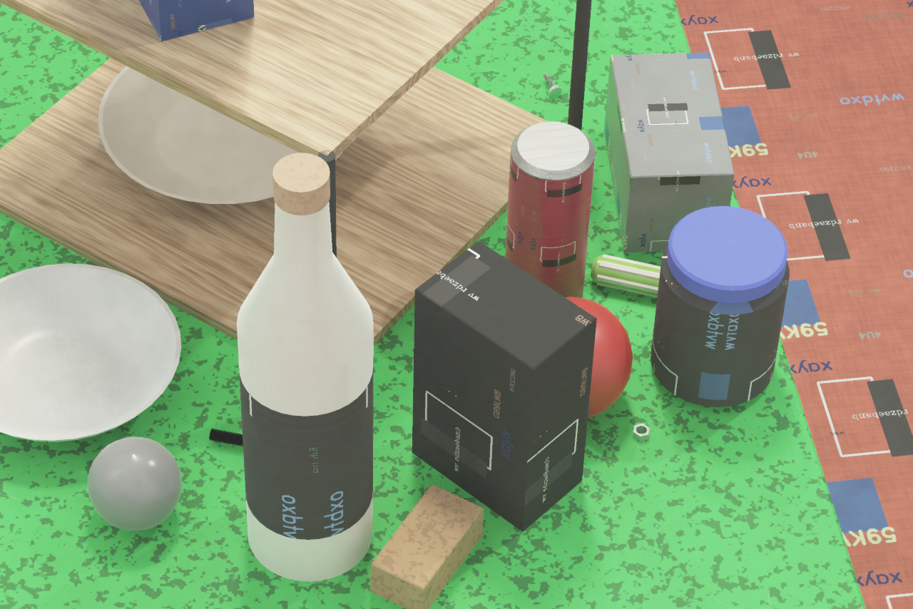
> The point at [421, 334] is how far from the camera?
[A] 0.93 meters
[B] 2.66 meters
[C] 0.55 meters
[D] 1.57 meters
[D] 1.57 meters
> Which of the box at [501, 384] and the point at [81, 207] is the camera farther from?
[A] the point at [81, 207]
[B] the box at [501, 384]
[A] the point at [81, 207]
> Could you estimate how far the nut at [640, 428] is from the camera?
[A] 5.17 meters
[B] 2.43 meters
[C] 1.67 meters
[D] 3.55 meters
[C] 1.67 meters
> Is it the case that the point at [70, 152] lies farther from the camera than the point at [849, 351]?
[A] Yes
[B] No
[B] No
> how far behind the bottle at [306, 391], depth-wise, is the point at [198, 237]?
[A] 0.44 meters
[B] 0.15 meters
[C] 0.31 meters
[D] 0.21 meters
[C] 0.31 meters
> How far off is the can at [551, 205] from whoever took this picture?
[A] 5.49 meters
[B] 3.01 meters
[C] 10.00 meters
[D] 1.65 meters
[D] 1.65 meters
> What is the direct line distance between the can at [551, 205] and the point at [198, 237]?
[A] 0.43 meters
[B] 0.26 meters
[B] 0.26 meters
